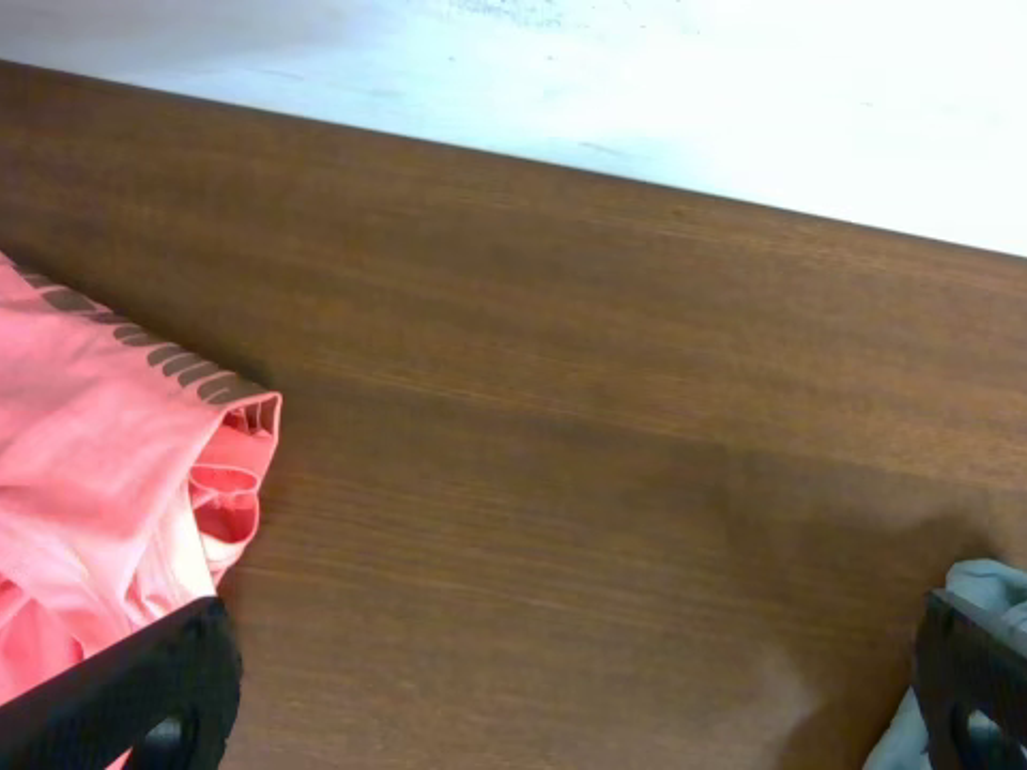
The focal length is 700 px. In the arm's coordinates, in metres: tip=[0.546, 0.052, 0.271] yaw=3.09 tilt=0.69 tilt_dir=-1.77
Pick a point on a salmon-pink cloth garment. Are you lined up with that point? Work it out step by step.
Salmon-pink cloth garment: pixel (86, 441)
Going straight down, the gripper lands at: (513, 567)
Offset right in the picture ≈ -0.188 m
Offset up in the picture ≈ 0.053 m
Picture right, in the arm's axes = (cos(yaw), sin(yaw)) = (cos(3.09), sin(3.09)) = (-0.999, 0.052)
Picture up, in the arm's axes = (-sin(yaw), cos(yaw)) = (-0.052, -0.999)
Move = offset right × picture right + offset up × picture up = -0.188 × (-0.999, 0.052) + 0.053 × (-0.052, -0.999) = (0.185, -0.063) m
Goal = tip + move = (0.546, 0.052) + (0.185, -0.063) = (0.731, -0.011) m
Length of the move = √(0.185² + (-0.063)²) = 0.195 m
Lined up (within 0.02 m)? 0.195 ≥ 0.02, so no
